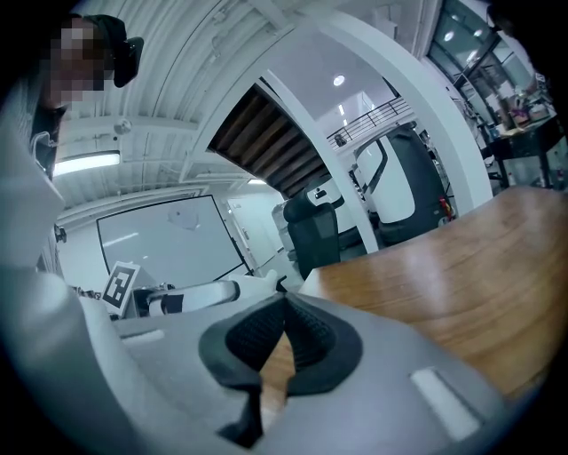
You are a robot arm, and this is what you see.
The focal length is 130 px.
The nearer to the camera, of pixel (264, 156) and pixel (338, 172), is pixel (338, 172).
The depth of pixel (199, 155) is 1.83 m.
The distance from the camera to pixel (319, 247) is 0.85 m.
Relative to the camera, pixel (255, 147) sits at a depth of 2.13 m.
